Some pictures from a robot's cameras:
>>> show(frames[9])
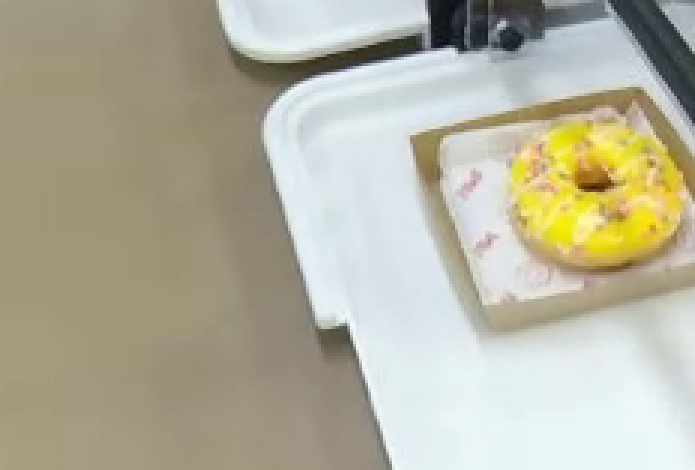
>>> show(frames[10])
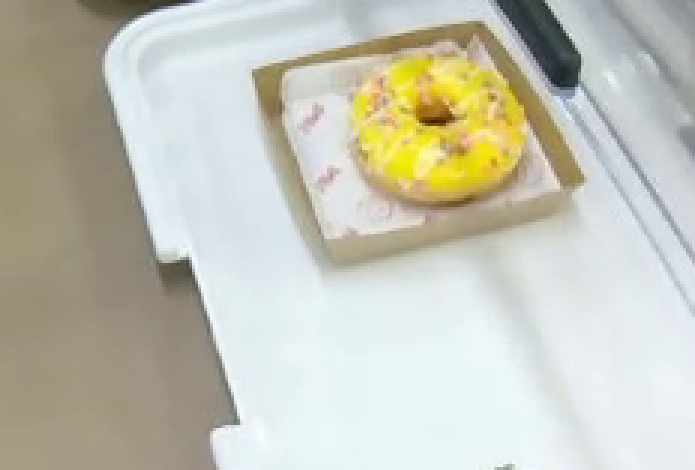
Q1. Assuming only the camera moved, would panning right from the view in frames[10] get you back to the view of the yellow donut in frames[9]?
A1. No

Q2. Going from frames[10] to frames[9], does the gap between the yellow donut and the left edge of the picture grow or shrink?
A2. Grow

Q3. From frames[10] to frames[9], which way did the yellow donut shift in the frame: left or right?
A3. Right

